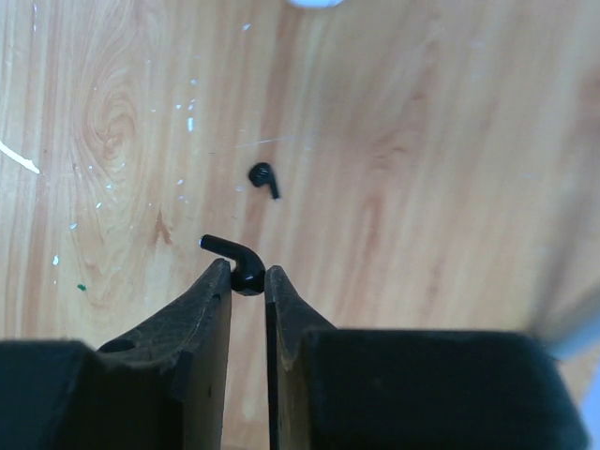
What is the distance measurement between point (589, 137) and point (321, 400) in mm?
439

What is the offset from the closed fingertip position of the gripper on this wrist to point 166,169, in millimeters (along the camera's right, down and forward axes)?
(-69, -54, 111)

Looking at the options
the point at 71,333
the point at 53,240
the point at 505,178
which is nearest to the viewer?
the point at 53,240

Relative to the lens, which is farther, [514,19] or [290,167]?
[514,19]

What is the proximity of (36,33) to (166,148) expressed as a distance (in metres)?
0.095

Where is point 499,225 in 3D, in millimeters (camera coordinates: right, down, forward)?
(176, 0, 374)

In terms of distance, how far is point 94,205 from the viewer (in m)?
0.250

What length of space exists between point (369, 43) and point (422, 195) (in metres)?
0.126

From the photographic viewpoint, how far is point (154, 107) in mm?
246

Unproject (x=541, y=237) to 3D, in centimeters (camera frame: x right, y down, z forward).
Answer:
(22.5, 1.2, 39.6)

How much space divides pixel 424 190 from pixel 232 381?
0.723ft

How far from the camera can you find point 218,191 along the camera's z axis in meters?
0.276

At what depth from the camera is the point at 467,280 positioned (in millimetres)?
381

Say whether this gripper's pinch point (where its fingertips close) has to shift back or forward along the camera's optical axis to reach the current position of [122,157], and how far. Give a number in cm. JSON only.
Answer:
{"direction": "forward", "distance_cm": 9.9}

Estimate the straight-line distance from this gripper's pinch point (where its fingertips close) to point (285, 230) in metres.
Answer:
0.155

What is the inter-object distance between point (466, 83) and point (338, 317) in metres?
0.210

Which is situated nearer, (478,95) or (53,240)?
(53,240)

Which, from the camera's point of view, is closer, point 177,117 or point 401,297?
point 177,117

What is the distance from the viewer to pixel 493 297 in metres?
0.399

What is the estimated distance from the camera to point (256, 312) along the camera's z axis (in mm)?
315

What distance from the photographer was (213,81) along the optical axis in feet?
0.832

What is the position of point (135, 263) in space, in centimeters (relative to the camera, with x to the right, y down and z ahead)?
(-11.5, 2.7, 27.0)

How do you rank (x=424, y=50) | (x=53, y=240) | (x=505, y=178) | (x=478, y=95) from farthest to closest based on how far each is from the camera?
(x=505, y=178) → (x=478, y=95) → (x=424, y=50) → (x=53, y=240)

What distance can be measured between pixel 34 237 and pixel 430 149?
0.293 m

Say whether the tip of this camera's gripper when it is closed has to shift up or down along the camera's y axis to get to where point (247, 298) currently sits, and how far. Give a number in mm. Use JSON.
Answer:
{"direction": "down", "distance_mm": 40}

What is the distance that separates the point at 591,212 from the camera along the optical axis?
408 millimetres

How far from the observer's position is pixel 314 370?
0.111ft
